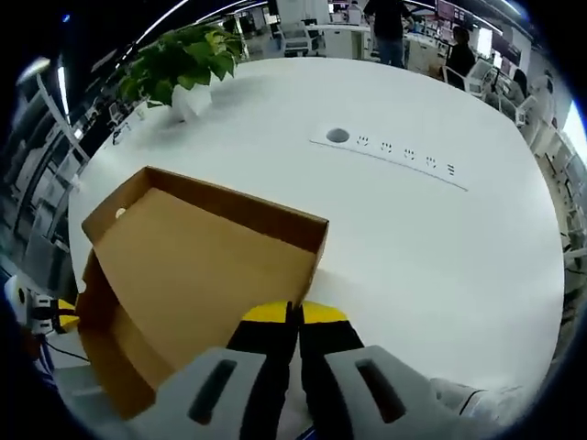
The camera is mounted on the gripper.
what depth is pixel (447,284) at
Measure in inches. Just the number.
6.6

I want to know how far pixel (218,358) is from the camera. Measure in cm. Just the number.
5.1

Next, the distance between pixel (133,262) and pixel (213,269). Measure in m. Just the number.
0.110

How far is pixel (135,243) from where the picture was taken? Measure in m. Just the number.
0.179

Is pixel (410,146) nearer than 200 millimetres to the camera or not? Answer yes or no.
No

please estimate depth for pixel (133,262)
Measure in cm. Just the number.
16.0

